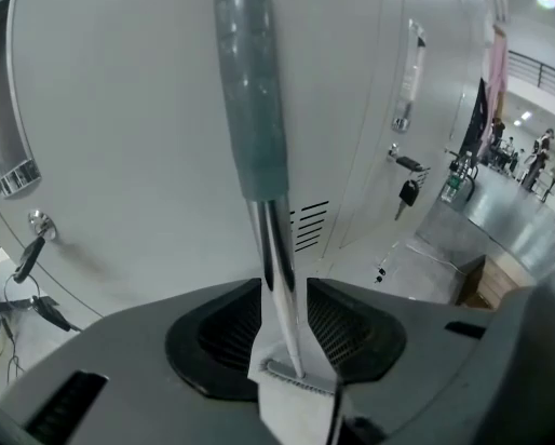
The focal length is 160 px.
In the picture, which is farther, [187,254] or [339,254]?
[339,254]

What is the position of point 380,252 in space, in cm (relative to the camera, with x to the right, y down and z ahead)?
(26.9, 8.3, 38.6)

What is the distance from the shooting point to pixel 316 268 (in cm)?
21.8

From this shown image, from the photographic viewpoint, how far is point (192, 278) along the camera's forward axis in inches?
4.75

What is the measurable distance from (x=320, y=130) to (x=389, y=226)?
0.935 ft

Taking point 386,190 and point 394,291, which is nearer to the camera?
point 386,190

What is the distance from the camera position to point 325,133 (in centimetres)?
8.8

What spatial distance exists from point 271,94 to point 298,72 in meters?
0.020

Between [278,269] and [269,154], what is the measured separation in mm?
63

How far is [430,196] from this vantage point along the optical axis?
0.366 meters

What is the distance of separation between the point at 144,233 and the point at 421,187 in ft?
1.401

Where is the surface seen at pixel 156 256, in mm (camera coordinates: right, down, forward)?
(-79, 24, 93)

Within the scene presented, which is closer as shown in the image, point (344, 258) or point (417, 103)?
point (417, 103)

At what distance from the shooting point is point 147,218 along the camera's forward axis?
2.99 inches

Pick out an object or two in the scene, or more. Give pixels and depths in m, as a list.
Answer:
- metal shaft [275, 251]: 0.090 m
- translucent grey grip [251, 78]: 0.051 m

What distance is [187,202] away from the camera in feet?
0.269

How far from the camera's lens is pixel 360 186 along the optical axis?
0.143 metres

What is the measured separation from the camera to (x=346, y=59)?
0.059m
